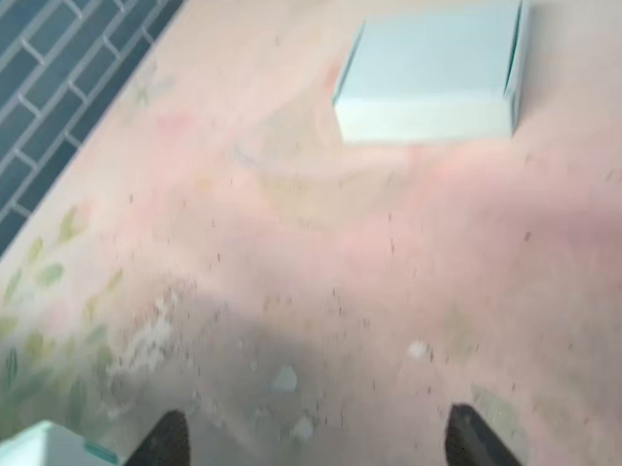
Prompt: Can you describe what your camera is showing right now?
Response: A pale blue box sits on a worn pinkish surface with a leafy pattern, with part of another pale object at the bottom-left corner, dark gripper tips along the bottom edge and grey-blue brick-patterned tiling at the top left.

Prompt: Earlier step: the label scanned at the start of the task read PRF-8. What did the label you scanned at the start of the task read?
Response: The label read PRF-8.

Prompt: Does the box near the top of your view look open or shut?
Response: Shut

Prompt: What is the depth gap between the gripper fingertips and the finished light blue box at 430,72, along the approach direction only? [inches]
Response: Roughly 11.9 inches ahead of the tips.

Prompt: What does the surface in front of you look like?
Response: Pinkish with a faded leafy pattern

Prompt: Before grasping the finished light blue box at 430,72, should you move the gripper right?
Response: yep

